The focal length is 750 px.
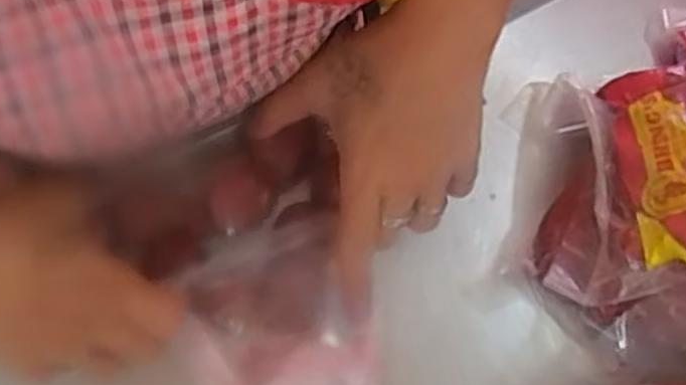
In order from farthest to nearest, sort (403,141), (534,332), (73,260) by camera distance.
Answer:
1. (534,332)
2. (403,141)
3. (73,260)

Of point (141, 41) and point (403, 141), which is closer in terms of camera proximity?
point (141, 41)

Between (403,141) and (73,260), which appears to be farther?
(403,141)

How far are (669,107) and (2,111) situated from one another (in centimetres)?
33.5

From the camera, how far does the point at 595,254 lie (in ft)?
1.37

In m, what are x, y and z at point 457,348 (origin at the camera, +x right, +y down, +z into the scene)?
(0.063, 0.089, 0.443)

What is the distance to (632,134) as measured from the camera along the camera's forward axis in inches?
16.75

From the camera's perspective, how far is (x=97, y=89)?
0.26m

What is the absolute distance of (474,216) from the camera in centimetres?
46.2

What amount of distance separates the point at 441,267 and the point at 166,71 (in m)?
0.23

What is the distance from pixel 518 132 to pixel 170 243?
219mm

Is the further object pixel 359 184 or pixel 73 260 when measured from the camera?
pixel 359 184

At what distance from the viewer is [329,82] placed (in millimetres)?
376

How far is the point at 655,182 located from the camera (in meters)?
0.40

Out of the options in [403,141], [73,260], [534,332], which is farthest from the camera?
[534,332]

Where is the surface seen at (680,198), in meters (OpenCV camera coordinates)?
(0.160, 0.003, 0.391)

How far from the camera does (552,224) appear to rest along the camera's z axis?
450 mm

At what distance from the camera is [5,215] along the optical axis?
0.31m

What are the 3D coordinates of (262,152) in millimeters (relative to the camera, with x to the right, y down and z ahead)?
(-46, -23, 420)

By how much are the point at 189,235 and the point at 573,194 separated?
22.0 cm

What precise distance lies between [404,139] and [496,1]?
3.08 inches

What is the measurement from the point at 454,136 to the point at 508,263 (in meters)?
0.11

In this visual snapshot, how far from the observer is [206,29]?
0.896 ft
